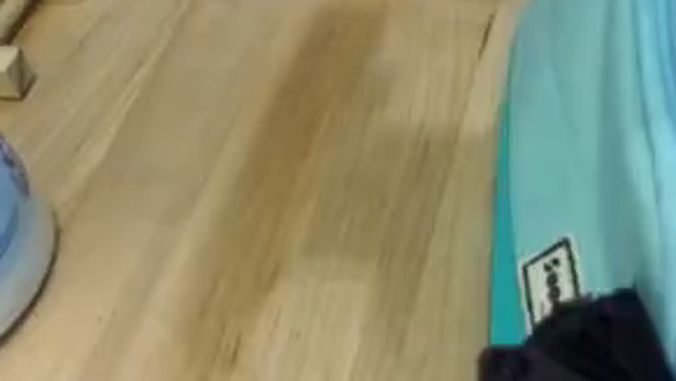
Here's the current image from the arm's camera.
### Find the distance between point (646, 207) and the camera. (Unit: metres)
0.183 metres

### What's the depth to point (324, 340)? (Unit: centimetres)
28.2 centimetres

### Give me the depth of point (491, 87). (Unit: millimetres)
345 millimetres

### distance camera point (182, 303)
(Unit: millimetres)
301 millimetres

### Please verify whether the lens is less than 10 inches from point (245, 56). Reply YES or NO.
NO

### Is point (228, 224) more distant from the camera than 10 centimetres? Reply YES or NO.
YES

